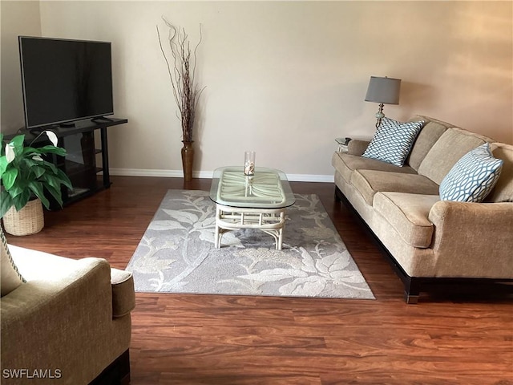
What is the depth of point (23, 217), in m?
3.482
